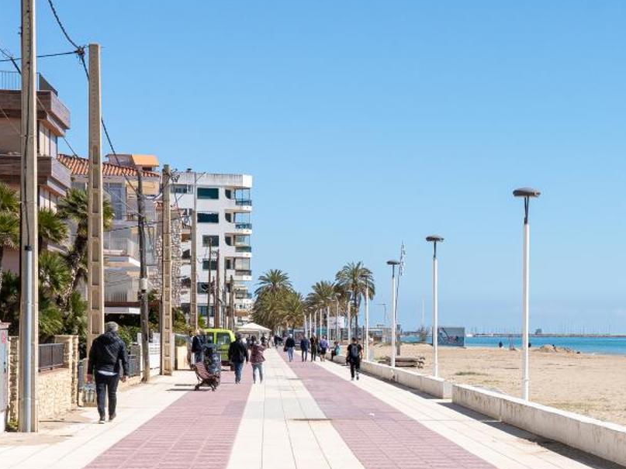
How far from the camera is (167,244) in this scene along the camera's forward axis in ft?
171

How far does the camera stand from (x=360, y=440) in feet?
68.1

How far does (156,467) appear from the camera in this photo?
1661 centimetres

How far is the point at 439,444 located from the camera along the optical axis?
65.3ft

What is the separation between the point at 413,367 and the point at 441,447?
1928 inches

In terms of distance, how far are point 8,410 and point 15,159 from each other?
33.1 meters

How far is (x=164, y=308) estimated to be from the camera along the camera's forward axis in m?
54.2

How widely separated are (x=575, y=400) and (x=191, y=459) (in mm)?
22127

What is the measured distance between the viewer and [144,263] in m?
52.6

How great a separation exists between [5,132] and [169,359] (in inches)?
445

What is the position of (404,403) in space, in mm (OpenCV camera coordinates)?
(2200, 4087, 32177)

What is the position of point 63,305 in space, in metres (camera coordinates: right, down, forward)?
(-10.40, 3.06, 58.21)

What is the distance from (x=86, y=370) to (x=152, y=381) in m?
15.8

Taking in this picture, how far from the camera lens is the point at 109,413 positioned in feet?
83.5

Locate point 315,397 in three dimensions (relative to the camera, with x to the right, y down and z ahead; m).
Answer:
(0.06, 4.27, 35.13)

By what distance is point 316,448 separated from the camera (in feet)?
63.2

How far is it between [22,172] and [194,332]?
46930 millimetres

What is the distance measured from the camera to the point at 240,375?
46.5m
